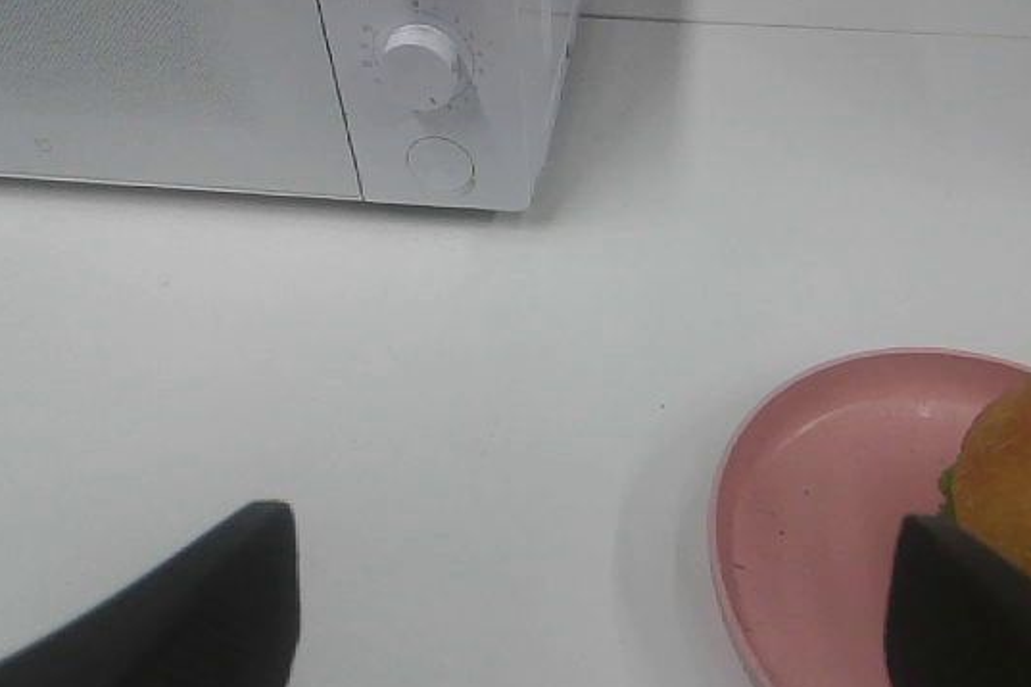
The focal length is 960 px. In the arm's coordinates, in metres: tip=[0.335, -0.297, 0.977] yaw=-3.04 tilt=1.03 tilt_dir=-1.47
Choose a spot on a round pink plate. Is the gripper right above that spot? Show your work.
Round pink plate: at (834, 515)
Spot straight below the gripper: below the image
Offset right in the image ≈ 0.103 m
Offset up in the image ≈ 0.135 m
Image right, in the arm's axes = (cos(yaw), sin(yaw)) = (cos(-3.04), sin(-3.04)) = (-0.995, -0.101)
Image up, in the arm's axes = (-sin(yaw), cos(yaw)) = (0.101, -0.995)
Move = offset right × image right + offset up × image up = 0.103 × (-0.995, -0.101) + 0.135 × (0.101, -0.995) = (-0.089, -0.145) m
Goal = tip + move = (0.335, -0.297) + (-0.089, -0.145) = (0.246, -0.442) m
Length of the move = √((-0.089)² + (-0.145)²) = 0.170 m
Lined up (within 0.02 m)? 0.170 ≥ 0.02, so no
